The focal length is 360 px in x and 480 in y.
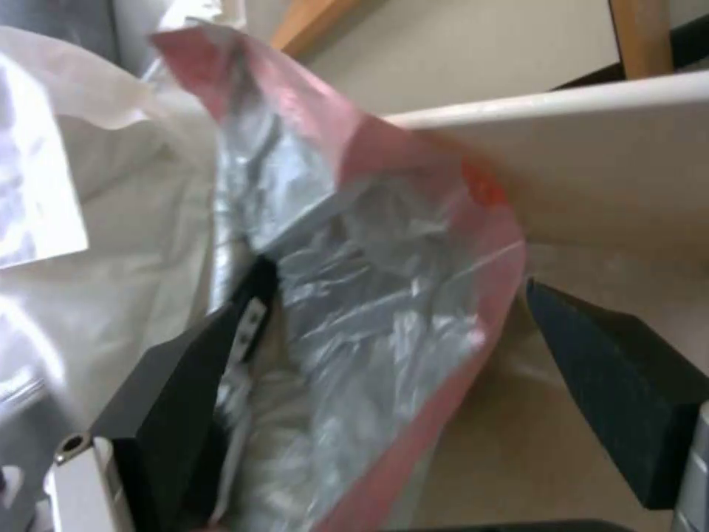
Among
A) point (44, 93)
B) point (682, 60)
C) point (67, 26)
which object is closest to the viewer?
point (44, 93)

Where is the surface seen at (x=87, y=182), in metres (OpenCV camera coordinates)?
(-0.235, -0.056, 0.314)

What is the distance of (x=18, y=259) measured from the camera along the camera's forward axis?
307 mm

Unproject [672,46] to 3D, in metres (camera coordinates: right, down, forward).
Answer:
(0.521, -0.271, 0.583)

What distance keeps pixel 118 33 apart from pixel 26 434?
48.1 cm

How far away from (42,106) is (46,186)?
48 millimetres

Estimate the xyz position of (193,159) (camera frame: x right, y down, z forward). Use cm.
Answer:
(-18.1, -9.1, 40.2)

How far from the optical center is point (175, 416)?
0.290 feet

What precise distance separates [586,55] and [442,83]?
0.429ft

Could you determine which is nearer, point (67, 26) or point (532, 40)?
point (532, 40)

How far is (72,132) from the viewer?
0.965 ft

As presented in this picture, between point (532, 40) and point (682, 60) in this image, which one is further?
point (682, 60)

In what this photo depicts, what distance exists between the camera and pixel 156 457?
8.0 centimetres

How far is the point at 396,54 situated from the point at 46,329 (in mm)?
398

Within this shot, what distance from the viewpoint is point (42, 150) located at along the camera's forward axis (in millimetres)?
291

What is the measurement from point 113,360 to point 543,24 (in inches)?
18.46

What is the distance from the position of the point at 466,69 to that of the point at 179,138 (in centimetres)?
30.6

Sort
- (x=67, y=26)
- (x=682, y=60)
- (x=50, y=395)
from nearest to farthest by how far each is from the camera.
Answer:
(x=50, y=395) → (x=67, y=26) → (x=682, y=60)

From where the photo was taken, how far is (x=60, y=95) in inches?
11.34

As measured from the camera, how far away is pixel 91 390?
344mm

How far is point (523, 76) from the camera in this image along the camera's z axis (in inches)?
13.63

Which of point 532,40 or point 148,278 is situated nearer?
point 532,40

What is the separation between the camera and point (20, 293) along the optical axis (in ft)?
1.089
